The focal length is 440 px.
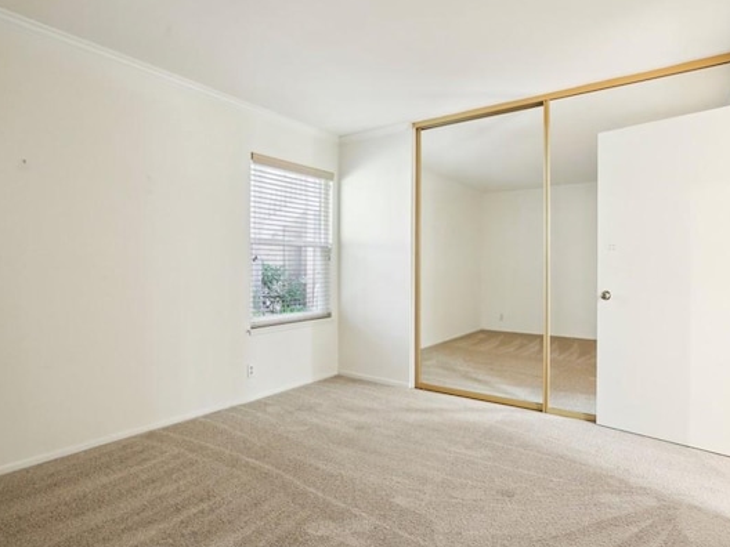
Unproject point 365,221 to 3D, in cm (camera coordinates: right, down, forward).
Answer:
(2, -52, 436)

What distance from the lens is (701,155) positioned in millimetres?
2564

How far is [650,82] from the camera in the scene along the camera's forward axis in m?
3.03

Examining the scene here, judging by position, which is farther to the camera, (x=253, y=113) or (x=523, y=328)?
(x=523, y=328)

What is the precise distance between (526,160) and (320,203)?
266 cm

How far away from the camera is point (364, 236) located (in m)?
4.37

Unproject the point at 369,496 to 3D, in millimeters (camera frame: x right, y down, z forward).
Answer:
(28, 1097, 2145)

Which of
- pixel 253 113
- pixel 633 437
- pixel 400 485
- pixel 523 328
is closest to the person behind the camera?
pixel 400 485

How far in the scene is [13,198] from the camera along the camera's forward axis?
8.13 feet

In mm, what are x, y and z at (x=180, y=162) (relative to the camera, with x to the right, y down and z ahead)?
(-1323, -803, 3237)

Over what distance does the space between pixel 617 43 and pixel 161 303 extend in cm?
337

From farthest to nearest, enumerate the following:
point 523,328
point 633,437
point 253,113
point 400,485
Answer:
point 523,328
point 253,113
point 633,437
point 400,485

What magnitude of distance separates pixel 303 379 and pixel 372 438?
145 centimetres

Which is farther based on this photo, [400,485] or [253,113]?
[253,113]

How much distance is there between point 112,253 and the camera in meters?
2.87

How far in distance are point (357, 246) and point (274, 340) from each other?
1.23 metres

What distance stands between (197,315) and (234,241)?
2.17 feet

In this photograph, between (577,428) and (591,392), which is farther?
(591,392)

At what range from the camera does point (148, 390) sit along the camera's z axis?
307cm

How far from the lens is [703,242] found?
2.57 m

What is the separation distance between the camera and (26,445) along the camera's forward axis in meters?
2.54

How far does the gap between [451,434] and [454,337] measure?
376 cm

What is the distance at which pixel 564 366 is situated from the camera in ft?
15.5
